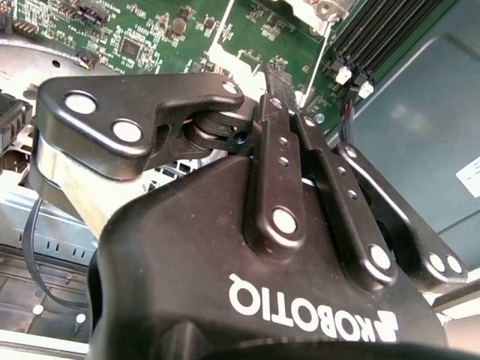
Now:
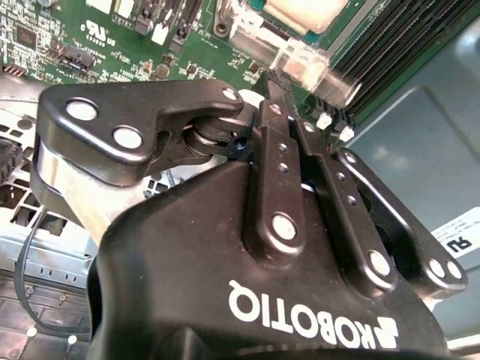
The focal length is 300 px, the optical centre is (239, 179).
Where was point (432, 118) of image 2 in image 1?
[458, 61]
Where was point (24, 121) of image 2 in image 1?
[30, 91]
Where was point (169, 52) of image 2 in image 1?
[187, 4]
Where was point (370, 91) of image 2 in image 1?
[389, 44]
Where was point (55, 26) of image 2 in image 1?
out of view
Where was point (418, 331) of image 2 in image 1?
on the gripper
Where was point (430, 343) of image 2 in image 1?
on the gripper
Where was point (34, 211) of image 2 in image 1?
hidden
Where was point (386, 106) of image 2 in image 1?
[405, 60]
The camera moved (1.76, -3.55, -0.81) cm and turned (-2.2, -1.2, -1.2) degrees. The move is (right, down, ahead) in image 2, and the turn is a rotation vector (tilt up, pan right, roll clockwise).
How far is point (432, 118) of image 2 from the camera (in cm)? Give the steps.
Match in image 1: (458, 61)
Lens distortion: small
Corrected for the turn = (458, 61) rotated by (2.2, 1.2, 1.2) degrees = (474, 50)
Shift in y = 50 - 118 = -68 px
Pixels from centre = 50 - 179 = -129 px
Depth = (focal length · move down - pixels from centre · move ahead) / shift = (300 · (-3.55) - (-129) · (-0.81)) / (-68) = (-1065 - 104.49) / (-68) = -1169.49 / (-68) = 17.2 cm
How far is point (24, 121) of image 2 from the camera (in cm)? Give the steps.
Match in image 1: (30, 91)
Lens distortion: small
Corrected for the turn = (30, 91) rotated by (2.2, 1.2, 1.2) degrees = (39, 75)
Shift in y = 75 - 121 = -46 px
Pixels from centre = 75 - 179 = -104 px
Depth = (focal length · move down - pixels from centre · move ahead) / shift = (300 · (-3.55) - (-104) · (-0.81)) / (-46) = (-1065 - 84.24) / (-46) = -1149.24 / (-46) = 25.0 cm
